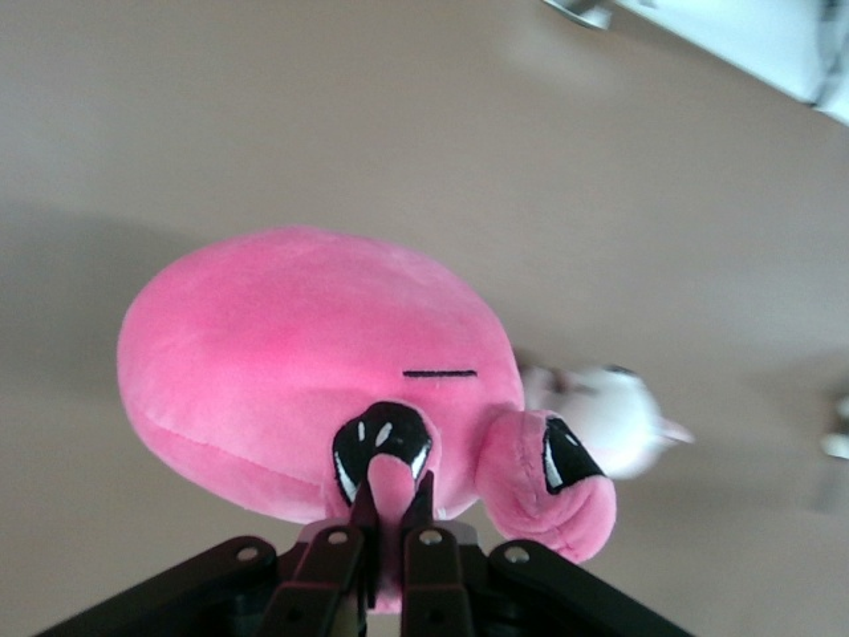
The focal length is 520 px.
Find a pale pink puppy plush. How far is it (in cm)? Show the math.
Position in the image: (301, 364)
Edge pixels: (118, 345), (554, 415)
Span in pixels = sqrt((554 - 118)^2 + (415 - 345)^2) = 442 px
True span ≈ 15.3 cm
Depth = focal length * true span / span in pixels = 520 * 15.3 / 442 = 18.0 cm
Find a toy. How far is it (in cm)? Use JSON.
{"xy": [605, 404], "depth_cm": 48.8}
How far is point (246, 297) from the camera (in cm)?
18.1
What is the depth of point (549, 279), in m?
0.61
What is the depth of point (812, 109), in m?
0.70
